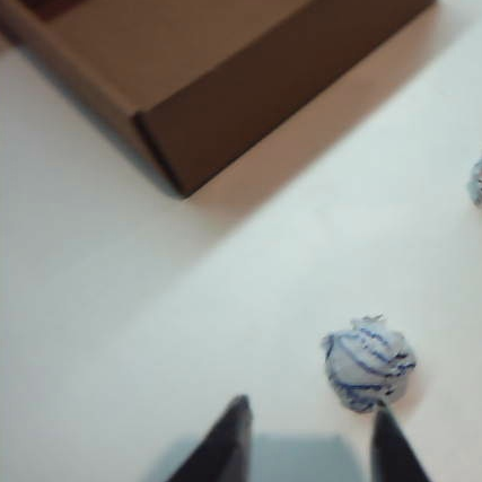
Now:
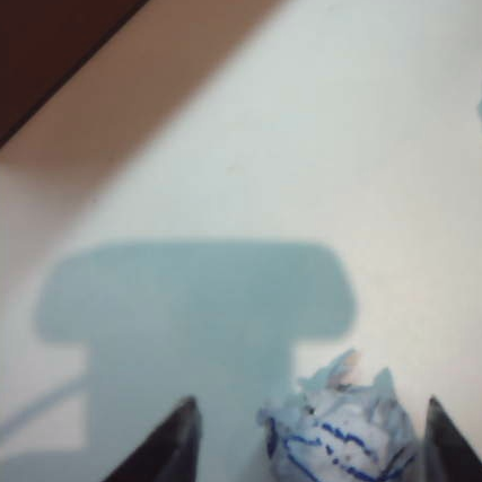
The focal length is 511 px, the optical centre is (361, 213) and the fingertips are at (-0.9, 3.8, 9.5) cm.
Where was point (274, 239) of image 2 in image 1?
[339, 249]
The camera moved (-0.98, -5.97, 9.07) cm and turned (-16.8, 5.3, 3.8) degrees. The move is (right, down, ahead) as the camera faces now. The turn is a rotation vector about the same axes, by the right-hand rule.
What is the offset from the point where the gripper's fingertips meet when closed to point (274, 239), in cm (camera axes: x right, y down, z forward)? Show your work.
Same point in image 1: (339, 249)
Lens distortion: small
Without the rotation = (339, 249) rotated by (16.8, -5.3, -3.8) degrees = (287, 100)
Parallax in y = 100 − 239 = -139 px
Pixels from centre = 100 − 213 = -113 px
Depth = (focal length × move down − pixels from centre × move ahead) / parallax = (511 × (-5.97) − (-113) × 9.07) / (-139) = (-3050.67 − (-1024.91)) / (-139) = -2025.76 / (-139) = 14.6 cm
Right of the camera = (x − centre x) × depth / focal length = (274 − 361) × 14.6 / 511 = -2.5 cm
Down from the camera = (y − centre y) × depth / focal length = (239 − 213) × 14.6 / 511 = 0.7 cm
From the fingertips = (right, down, depth) − fingertips = (-2.5, 0.7, 14.6) − (-0.9, 3.8, 9.5) = (-1.6, -3.1, 5.1) cm
Is that point where the fingertips would close? no
